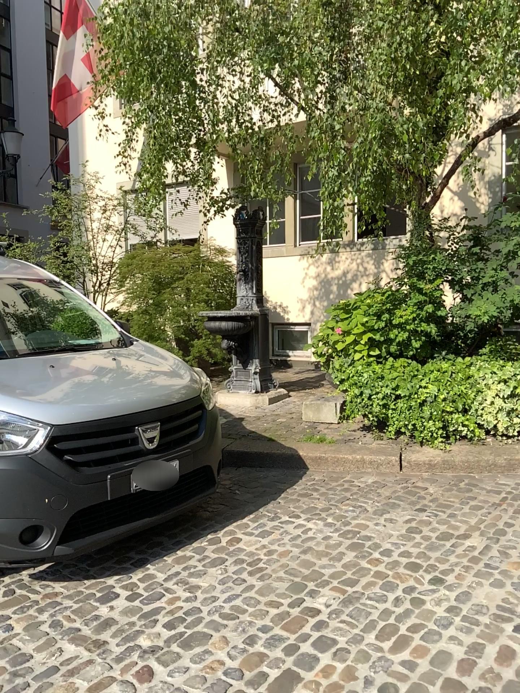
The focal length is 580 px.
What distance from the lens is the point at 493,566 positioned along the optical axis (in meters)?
2.73

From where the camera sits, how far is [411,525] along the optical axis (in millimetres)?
3236

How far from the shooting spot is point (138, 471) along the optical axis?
9.36ft

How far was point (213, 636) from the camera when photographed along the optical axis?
89.5 inches

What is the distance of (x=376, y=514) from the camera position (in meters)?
3.41

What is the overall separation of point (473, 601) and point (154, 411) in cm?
171

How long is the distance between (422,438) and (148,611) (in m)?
2.84

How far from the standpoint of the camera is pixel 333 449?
186 inches

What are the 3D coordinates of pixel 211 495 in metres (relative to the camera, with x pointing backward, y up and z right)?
(-3.83, -1.00, -0.33)

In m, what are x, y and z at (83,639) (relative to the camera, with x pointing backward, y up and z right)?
(-2.29, -1.17, -0.70)

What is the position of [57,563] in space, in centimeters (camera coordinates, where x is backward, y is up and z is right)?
(-290, -110, -103)

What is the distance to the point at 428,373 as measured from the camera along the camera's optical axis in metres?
4.64

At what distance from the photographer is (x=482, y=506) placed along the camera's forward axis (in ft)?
11.3

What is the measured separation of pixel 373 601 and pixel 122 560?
127 centimetres

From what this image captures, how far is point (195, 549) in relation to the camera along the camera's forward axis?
3.04m

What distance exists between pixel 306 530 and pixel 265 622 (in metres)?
0.92
